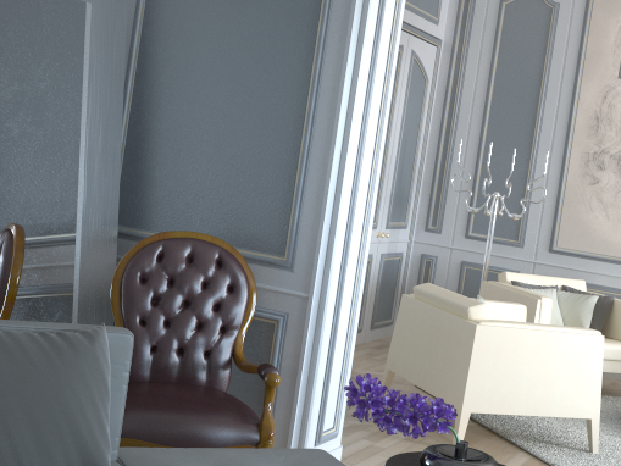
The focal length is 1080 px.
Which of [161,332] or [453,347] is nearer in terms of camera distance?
[161,332]

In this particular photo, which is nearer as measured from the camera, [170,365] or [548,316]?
[170,365]

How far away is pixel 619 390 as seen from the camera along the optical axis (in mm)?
6562

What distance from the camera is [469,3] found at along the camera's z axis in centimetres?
735

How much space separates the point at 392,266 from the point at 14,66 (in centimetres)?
408

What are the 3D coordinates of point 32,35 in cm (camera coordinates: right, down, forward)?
(-92, -65, 361)

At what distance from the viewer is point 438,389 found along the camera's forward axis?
15.9ft

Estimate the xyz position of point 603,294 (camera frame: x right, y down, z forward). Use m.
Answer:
(1.82, 0.38, 6.67)

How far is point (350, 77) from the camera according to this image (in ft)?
12.4

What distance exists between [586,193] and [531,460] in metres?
2.82

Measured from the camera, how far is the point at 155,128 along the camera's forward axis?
412 centimetres

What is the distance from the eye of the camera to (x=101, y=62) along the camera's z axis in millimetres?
3936

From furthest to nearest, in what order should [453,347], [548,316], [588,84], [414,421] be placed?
[588,84], [548,316], [453,347], [414,421]

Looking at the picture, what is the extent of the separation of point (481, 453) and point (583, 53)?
185 inches

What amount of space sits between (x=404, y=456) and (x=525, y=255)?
4452mm

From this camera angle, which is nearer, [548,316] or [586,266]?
[548,316]

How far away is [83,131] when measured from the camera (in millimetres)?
3883

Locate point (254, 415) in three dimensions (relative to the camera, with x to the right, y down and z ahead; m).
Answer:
(-0.18, 0.58, 3.52)

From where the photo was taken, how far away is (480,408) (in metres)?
4.64

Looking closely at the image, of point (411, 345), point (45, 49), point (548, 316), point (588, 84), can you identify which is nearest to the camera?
point (45, 49)

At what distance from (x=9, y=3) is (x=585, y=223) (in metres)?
4.52

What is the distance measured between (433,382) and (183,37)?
1932mm

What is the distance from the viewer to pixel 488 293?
6511 mm
